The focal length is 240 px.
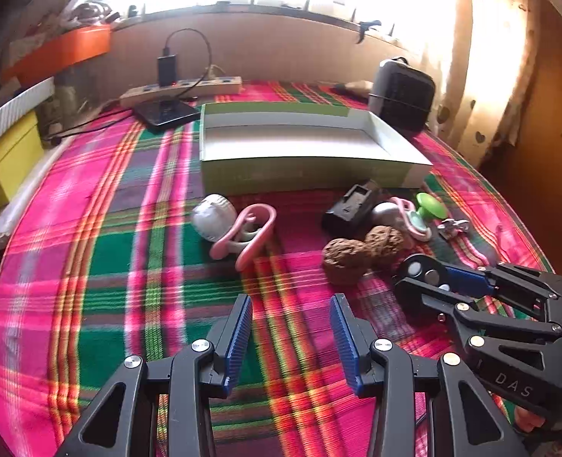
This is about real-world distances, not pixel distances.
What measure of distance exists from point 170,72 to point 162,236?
0.40 metres

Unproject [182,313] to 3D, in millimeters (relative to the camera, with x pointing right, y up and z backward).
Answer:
(-56, -47, -119)

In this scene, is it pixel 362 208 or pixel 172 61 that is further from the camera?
pixel 172 61

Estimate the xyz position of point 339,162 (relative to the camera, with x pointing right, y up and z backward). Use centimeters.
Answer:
(4.9, 5.6, -19.0)

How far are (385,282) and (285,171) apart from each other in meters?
0.11

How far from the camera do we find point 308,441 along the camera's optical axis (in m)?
0.08

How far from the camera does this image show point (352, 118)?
1.032 feet

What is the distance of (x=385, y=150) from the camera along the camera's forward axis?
0.29 m

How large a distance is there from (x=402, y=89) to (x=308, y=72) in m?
0.34

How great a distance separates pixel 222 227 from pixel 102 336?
0.10 m

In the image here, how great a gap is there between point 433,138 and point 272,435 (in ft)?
1.91

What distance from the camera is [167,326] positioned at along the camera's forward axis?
11.2 centimetres

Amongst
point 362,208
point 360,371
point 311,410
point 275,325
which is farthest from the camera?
point 362,208

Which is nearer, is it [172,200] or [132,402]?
[132,402]

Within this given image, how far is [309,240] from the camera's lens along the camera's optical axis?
167 mm

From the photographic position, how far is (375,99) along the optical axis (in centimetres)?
32.9

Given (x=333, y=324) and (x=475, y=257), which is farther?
(x=475, y=257)

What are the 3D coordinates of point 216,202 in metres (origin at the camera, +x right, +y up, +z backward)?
(-0.041, 0.017, -0.146)

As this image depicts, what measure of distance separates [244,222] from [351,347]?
0.10 metres

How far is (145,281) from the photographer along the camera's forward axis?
0.422 feet

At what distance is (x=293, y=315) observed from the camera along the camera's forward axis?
127 mm

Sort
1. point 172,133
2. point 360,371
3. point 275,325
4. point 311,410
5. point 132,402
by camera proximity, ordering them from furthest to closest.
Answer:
point 172,133 > point 275,325 > point 311,410 > point 360,371 > point 132,402

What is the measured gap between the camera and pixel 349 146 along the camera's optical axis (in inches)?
11.16
